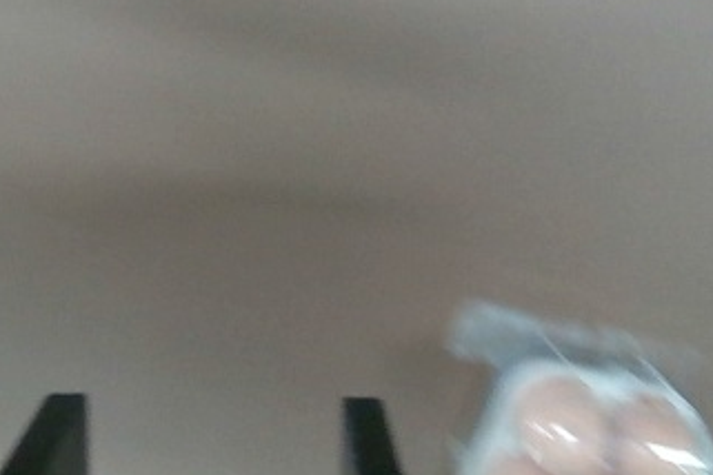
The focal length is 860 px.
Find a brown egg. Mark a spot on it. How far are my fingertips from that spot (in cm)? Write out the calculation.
Where the fingertips would meet: pixel (212, 441), depth ≈ 16.4 cm
Brown egg: pixel (563, 429), depth ≈ 41.3 cm
Ahead = object depth - fingertip depth = 41.3 - 16.4 = 24.9 cm
Right of the fingertips ≈ 15.3 cm
Down from the fingertips ≈ 8.9 cm
Straight-line distance = sqrt(ahead^2 + right^2 + down^2) = sqrt(24.9^2 + 15.3^2 + 8.9^2) = 30.6 cm
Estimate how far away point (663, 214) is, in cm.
42.5
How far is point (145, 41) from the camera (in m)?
0.39
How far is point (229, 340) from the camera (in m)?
0.44
